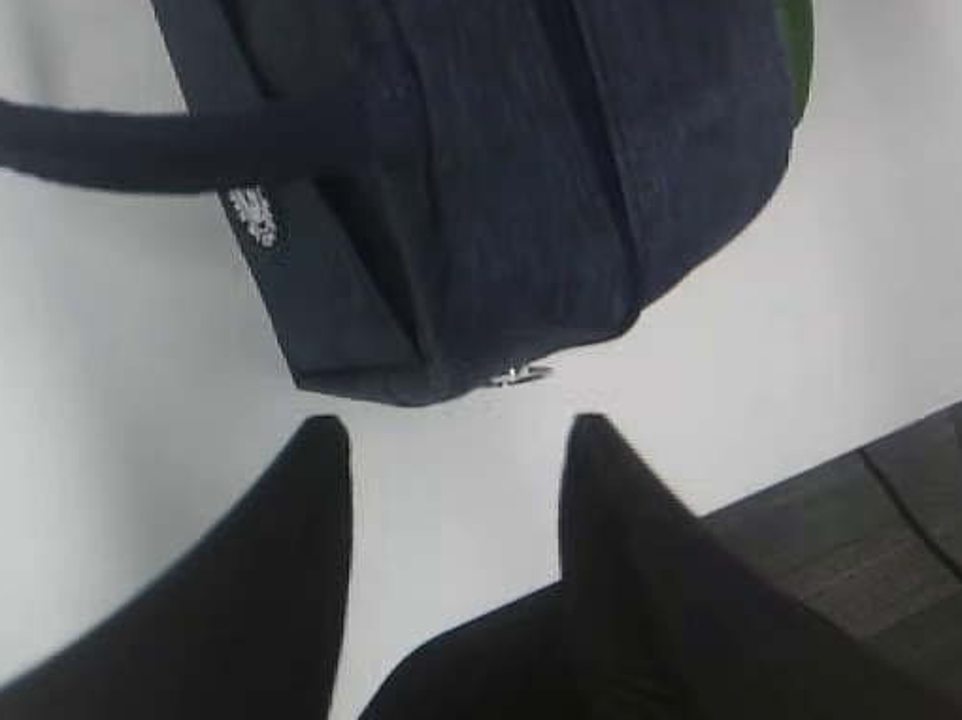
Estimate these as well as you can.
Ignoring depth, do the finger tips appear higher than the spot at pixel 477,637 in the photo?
Yes.

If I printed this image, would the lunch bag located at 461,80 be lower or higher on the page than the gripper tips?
Higher.

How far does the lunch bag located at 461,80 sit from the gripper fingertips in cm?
Roughly 9.8 cm.

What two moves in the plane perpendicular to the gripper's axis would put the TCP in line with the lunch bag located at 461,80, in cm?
0.1 cm right, then 3.8 cm up.

